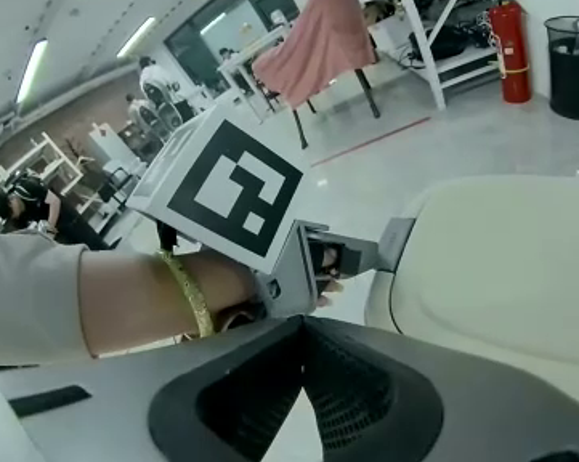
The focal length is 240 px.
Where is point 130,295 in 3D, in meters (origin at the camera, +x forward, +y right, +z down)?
(0.115, -0.083, 0.035)

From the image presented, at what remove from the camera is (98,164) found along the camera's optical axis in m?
3.692

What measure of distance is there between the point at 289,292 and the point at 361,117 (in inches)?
56.82

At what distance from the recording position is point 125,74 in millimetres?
4173

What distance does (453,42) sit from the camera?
32.81 inches

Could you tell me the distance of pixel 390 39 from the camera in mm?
1299

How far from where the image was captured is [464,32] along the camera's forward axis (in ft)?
2.597

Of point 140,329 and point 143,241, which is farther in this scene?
point 143,241

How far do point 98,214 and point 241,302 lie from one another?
4.847 meters

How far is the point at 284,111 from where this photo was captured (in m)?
2.378

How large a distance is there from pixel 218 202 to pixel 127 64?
647.4cm

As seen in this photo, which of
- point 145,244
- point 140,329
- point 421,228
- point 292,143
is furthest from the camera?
point 145,244

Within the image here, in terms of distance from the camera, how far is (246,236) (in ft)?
0.368

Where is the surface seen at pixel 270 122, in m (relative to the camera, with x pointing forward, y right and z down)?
(2.405, -0.214, -1.138)

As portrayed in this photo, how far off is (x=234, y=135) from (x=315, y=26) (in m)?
1.275

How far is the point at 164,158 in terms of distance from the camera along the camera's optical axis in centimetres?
12.0

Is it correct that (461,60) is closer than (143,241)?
Yes

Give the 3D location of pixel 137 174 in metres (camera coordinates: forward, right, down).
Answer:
(4.036, -2.822, -0.992)

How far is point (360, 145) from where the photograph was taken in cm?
113.8

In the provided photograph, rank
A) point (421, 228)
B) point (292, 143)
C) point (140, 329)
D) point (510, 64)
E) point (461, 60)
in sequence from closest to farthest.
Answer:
point (140, 329), point (421, 228), point (510, 64), point (461, 60), point (292, 143)

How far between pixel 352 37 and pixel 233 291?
136.8cm

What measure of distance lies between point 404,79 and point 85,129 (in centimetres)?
510.9

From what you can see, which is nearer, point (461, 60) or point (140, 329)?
point (140, 329)
